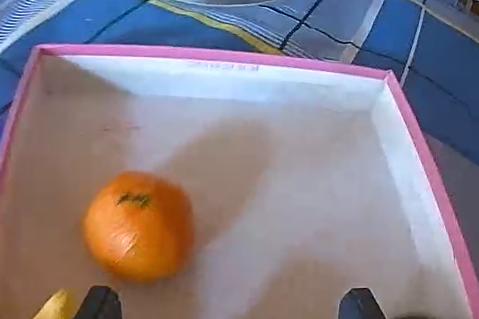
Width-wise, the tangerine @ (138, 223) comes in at 3.9 centimetres.
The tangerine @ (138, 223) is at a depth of 16.1 centimetres.
